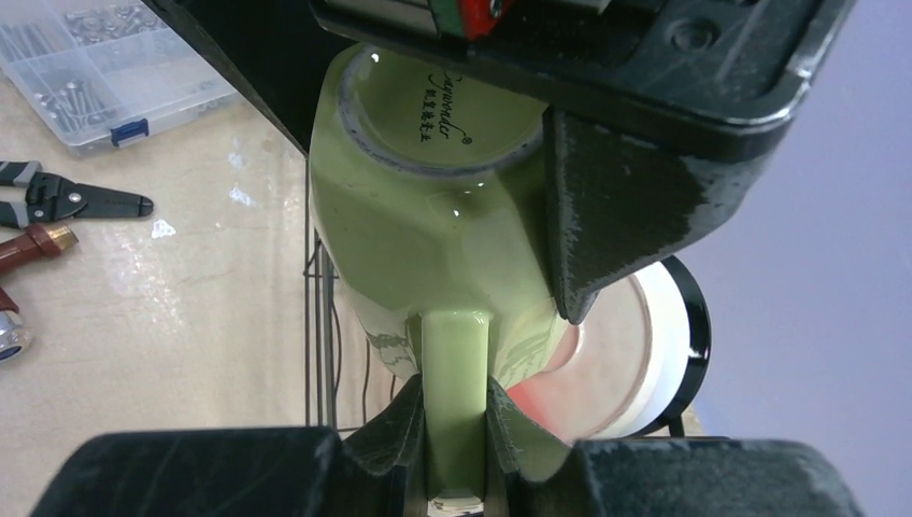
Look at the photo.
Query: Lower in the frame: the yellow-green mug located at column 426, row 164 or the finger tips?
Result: The finger tips
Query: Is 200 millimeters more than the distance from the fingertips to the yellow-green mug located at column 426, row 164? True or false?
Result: True
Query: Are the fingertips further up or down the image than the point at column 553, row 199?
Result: Down
